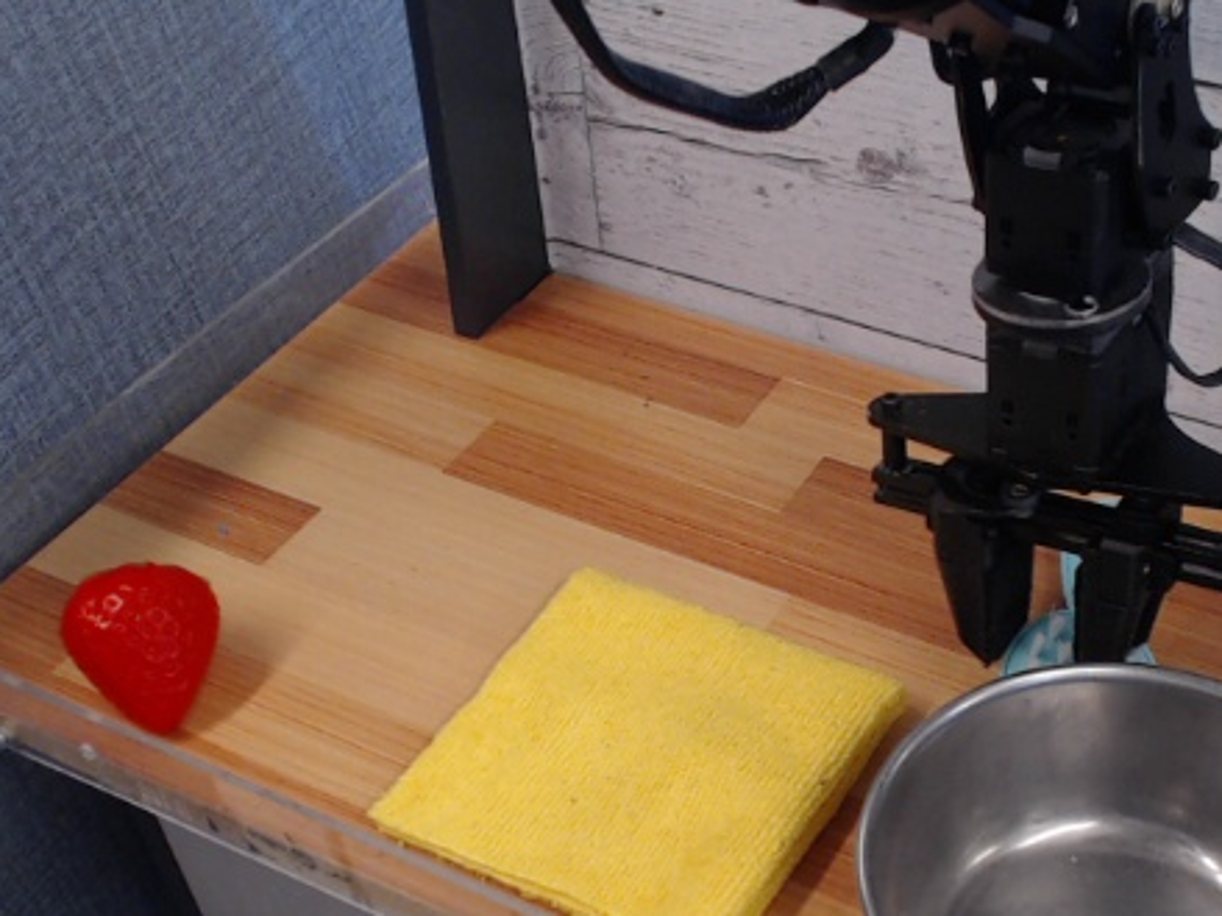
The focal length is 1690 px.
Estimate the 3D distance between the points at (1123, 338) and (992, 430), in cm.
3.8
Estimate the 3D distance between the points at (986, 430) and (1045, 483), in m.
0.02
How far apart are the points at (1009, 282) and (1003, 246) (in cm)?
0.9
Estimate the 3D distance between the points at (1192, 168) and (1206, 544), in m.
0.09
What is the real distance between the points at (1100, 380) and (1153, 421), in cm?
3.9
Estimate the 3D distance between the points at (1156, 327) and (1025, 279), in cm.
4.8
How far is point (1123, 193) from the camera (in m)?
0.36
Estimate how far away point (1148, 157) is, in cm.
34.2
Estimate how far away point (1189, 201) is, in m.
0.37
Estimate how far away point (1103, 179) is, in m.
0.35
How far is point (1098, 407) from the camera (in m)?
0.39
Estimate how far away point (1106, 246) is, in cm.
35.9
